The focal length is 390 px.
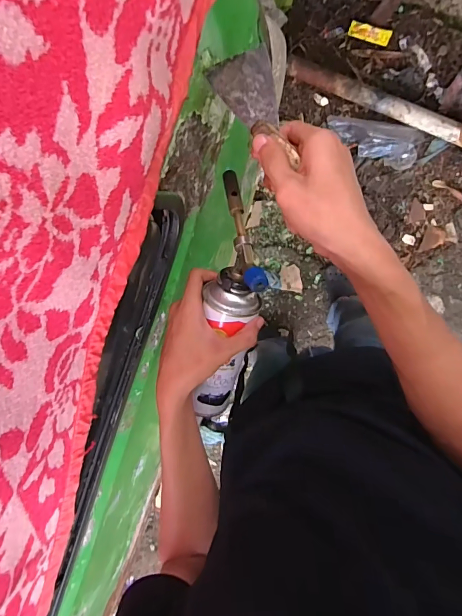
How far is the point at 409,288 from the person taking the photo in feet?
0.987

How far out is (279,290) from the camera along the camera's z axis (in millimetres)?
1375

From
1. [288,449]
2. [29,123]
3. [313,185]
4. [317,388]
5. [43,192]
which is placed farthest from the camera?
[317,388]

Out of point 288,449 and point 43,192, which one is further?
point 288,449

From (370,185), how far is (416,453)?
3.718ft

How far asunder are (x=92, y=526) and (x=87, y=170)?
0.534m

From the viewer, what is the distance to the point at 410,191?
1.259 meters

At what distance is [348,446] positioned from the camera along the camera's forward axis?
1.123ft

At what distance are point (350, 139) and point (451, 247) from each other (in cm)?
47.8

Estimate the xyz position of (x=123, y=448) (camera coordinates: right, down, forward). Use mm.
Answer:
(-154, 202, 554)

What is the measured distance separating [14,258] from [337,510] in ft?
0.950

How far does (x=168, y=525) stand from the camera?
1.421ft

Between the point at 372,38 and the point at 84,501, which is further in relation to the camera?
the point at 372,38

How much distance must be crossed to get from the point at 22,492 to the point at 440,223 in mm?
1324

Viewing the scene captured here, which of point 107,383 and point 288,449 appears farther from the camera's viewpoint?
point 107,383

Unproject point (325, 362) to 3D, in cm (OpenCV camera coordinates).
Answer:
(12.9, 7.4, 52.5)

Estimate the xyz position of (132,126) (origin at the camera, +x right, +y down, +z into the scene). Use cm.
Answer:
(-6.9, -12.7, 26.9)

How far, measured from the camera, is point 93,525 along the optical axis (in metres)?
0.574

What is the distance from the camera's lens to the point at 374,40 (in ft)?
3.787

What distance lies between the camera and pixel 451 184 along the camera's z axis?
1.220m

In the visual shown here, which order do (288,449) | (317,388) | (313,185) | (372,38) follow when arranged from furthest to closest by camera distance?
(372,38), (317,388), (288,449), (313,185)

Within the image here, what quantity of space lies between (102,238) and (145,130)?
0.087m

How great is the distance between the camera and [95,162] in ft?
0.861
